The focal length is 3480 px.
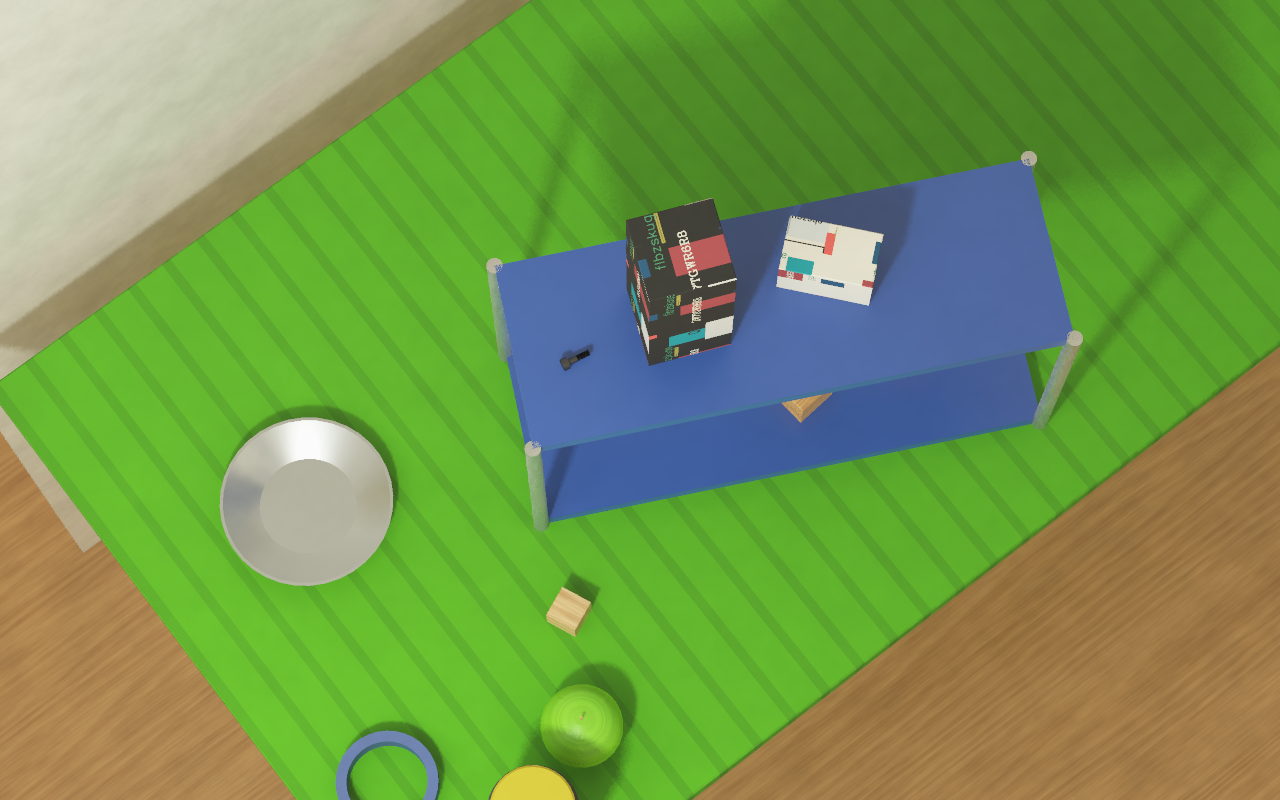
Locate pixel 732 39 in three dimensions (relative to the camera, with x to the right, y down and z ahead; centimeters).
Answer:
(9.2, -36.0, 348.4)

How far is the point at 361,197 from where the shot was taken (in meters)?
3.439

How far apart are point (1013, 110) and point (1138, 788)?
1101 mm

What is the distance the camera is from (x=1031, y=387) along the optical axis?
3.370 meters

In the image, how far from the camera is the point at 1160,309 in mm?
3409

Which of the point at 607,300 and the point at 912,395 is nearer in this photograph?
the point at 607,300

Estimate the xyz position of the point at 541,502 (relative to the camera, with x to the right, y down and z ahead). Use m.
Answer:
(-0.092, 0.095, 3.239)

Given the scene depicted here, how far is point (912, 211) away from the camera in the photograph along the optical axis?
313.4 centimetres

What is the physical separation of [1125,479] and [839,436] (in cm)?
105.8

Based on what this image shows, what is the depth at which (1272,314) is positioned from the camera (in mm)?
3407

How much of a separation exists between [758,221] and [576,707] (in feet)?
1.594

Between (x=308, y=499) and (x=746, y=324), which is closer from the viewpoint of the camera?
(x=746, y=324)

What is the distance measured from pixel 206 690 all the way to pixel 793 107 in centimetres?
123.0

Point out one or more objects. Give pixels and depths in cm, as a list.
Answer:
- plate (306, 501): 335.2 cm
- box (680, 281): 291.2 cm

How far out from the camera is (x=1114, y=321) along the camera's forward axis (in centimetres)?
340.5

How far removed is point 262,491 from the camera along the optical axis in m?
3.355

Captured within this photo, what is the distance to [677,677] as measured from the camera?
130.34 inches
